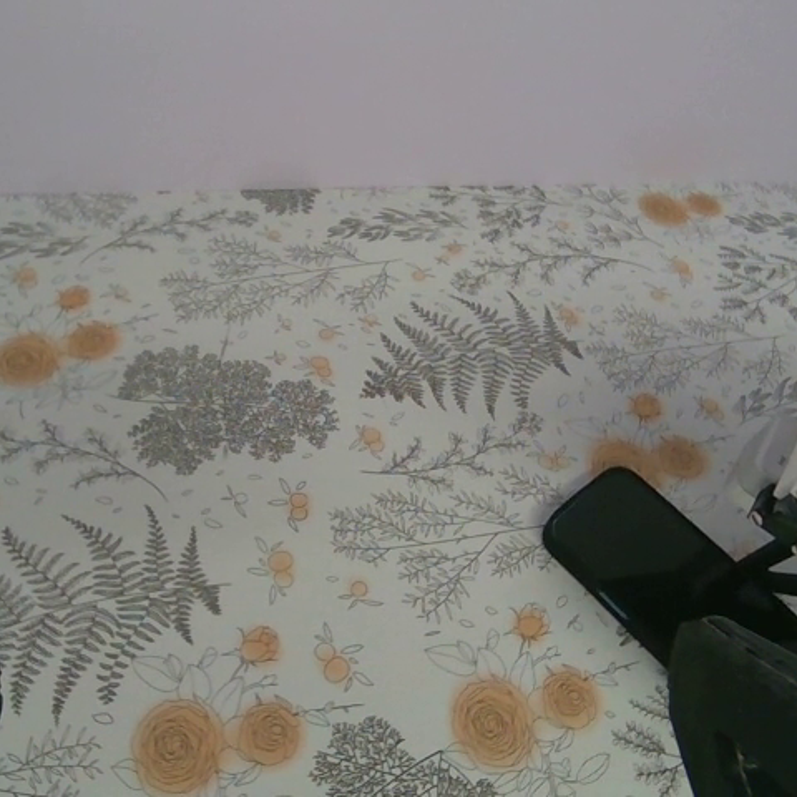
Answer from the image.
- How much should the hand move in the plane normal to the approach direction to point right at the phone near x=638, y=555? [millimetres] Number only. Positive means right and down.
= (+165, +169)
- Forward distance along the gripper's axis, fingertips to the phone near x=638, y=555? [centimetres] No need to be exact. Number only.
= 24
